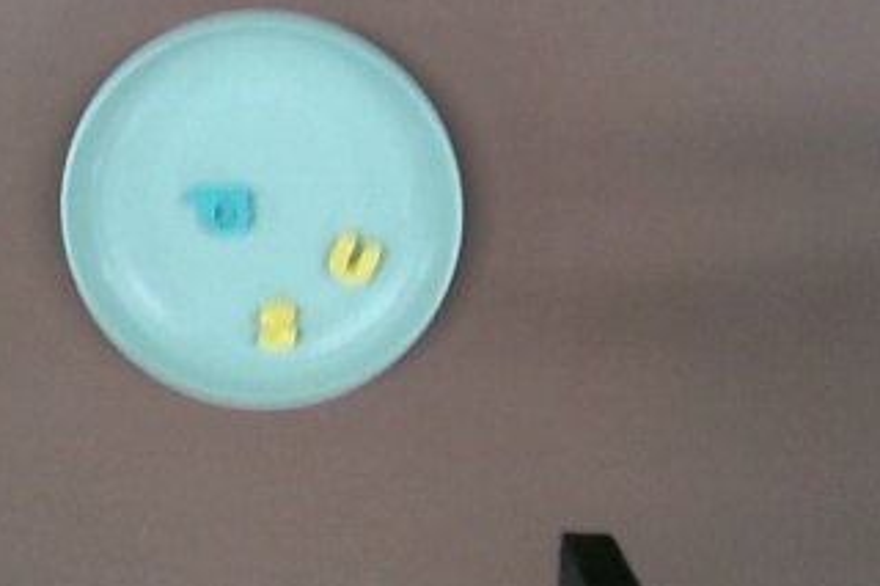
How much farther forward along the tool axis is the green plate located at (284,108) than the fingertips? -> 0.382 m
How big a vertical shift, in the gripper's frame, aims the gripper at the green plate located at (284,108)? -> up 0.046 m
